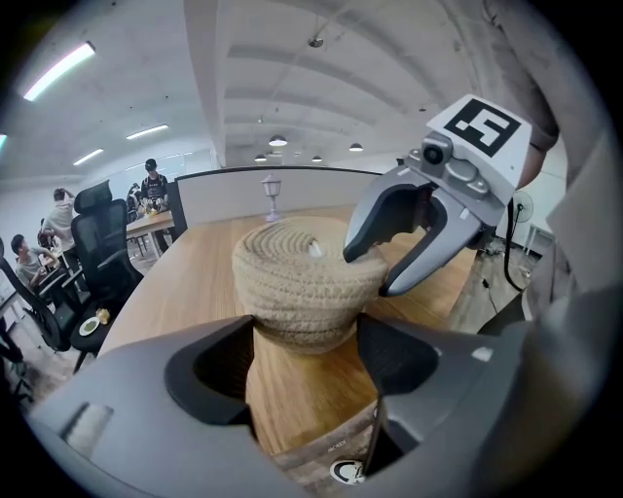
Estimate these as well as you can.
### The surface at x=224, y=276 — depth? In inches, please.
about 9.5 inches

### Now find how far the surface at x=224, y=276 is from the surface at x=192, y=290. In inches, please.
about 2.4 inches

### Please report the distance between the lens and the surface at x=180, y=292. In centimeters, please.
about 19.3 centimeters

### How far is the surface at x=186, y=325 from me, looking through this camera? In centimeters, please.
about 13.8 centimeters

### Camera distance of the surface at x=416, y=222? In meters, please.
about 0.164 meters

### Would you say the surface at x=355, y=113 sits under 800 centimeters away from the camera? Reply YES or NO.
YES

